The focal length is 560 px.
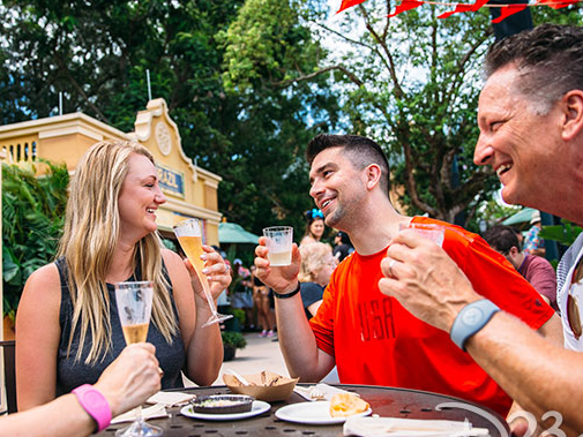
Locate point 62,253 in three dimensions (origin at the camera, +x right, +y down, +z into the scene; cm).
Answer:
(-111, 17, 263)

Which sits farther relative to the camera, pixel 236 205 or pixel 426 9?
pixel 236 205

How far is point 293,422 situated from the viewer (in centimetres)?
158

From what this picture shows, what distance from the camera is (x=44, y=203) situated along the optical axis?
6588 mm

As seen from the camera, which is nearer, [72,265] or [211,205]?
[72,265]

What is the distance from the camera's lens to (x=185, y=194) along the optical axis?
13.8 meters

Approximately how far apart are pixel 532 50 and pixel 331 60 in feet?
44.0

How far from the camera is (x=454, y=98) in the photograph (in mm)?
12865

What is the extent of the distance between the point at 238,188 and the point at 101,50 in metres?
6.91

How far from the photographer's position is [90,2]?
1740 centimetres

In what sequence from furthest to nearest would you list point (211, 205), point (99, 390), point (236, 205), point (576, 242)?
point (236, 205), point (211, 205), point (576, 242), point (99, 390)

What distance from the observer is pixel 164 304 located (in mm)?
2617

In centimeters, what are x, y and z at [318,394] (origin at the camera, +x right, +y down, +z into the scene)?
(9, 60, 190)

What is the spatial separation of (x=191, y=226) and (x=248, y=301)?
12.7 m

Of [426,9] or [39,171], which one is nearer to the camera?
[39,171]

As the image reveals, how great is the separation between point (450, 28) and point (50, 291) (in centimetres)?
1294

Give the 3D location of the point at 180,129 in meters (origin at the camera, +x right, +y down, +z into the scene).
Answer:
(-3.55, -2.84, 17.65)

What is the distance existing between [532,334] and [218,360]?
172 centimetres

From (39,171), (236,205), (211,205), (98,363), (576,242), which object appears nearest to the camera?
(576,242)

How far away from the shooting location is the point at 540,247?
7.62 meters

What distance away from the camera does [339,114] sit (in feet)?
70.1

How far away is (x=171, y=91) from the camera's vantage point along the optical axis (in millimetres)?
17902

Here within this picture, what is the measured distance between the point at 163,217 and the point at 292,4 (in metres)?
5.88
